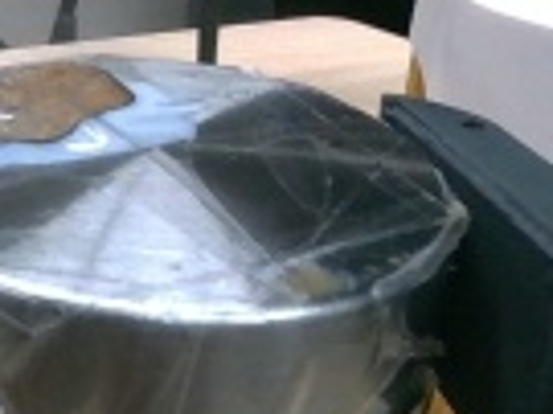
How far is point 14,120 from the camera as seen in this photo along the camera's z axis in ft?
0.316

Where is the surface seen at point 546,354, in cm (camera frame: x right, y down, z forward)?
(2.2, 1.2, 8.4)

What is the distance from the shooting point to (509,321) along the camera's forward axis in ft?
0.290

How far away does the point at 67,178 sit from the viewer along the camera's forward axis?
8.4 centimetres

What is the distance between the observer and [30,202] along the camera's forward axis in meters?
0.079

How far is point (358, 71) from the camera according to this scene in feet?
1.964

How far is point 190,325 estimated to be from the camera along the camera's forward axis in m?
0.067

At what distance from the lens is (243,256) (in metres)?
0.076

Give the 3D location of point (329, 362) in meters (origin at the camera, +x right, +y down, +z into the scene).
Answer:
(0.004, 0.012, 0.074)

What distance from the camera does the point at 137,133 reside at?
0.095 metres

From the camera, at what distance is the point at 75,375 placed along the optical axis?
68 mm

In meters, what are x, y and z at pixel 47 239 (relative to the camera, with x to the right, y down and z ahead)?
(-0.019, 0.003, 0.074)
